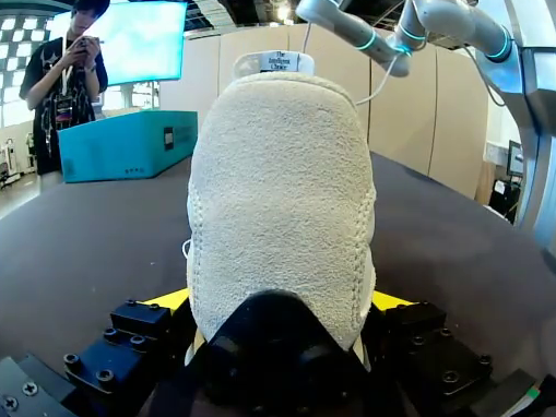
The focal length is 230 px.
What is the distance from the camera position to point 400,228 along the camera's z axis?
0.241 metres

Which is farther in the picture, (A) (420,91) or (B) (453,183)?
(B) (453,183)

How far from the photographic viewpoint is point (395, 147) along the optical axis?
212.6cm

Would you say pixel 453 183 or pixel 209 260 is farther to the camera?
pixel 453 183

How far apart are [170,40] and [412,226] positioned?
1.752 meters

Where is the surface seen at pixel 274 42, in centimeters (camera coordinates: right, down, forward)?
(-3.7, -170.7, 192.5)

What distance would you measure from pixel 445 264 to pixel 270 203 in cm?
19.3

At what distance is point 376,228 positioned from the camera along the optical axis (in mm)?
242

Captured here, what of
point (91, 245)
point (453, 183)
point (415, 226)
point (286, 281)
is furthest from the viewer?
point (453, 183)

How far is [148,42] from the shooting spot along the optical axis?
106.1 centimetres

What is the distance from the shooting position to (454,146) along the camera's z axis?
6.586 ft

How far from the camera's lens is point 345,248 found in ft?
0.244

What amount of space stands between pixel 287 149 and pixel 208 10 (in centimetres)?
625.3

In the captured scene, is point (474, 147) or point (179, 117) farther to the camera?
point (474, 147)

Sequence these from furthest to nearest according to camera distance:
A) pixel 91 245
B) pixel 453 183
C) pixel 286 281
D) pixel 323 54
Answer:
pixel 453 183
pixel 323 54
pixel 91 245
pixel 286 281

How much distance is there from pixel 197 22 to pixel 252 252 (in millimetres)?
6595

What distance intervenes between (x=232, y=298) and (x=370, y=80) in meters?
2.394

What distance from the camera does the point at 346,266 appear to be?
0.074 m

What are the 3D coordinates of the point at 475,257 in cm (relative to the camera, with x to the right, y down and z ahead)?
(20.8, 5.3, 17.3)

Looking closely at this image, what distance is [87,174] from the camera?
40.8 cm

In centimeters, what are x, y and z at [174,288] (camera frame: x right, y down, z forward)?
(-7.5, 5.9, 14.9)

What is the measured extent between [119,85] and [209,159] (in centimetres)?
163.4

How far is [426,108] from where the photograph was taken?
74.79 inches
